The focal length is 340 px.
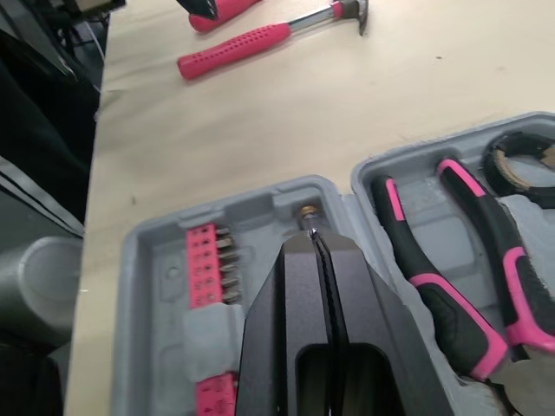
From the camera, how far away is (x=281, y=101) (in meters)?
0.266

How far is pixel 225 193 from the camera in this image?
22.0 centimetres

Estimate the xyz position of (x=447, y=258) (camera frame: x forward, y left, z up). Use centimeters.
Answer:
(15.9, -7.8, -2.3)

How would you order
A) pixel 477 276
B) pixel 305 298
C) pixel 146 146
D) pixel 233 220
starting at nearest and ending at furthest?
pixel 305 298
pixel 477 276
pixel 233 220
pixel 146 146

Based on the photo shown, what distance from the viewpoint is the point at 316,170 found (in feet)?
0.717

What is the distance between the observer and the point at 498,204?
0.533 feet

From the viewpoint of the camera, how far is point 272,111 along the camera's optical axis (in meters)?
0.261

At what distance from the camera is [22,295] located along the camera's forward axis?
0.856 ft

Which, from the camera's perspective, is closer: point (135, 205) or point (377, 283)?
point (377, 283)

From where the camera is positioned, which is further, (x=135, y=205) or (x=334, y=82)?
(x=334, y=82)

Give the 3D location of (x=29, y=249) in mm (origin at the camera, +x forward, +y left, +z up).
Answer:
(282, 209, -34)

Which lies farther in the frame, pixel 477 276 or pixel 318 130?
pixel 318 130

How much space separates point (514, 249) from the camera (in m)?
0.147

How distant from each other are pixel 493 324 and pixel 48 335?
306mm

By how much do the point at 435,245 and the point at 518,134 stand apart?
8.2 centimetres

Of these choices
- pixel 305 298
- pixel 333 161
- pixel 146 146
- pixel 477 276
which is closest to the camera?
pixel 305 298

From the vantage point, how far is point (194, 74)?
0.300 metres

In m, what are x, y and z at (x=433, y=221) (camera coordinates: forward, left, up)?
(0.173, -0.077, -0.006)

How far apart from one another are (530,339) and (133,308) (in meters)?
0.168

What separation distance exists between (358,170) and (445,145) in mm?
50

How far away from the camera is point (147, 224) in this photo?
0.189m

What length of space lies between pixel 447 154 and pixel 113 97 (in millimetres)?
284

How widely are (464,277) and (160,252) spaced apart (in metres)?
0.155
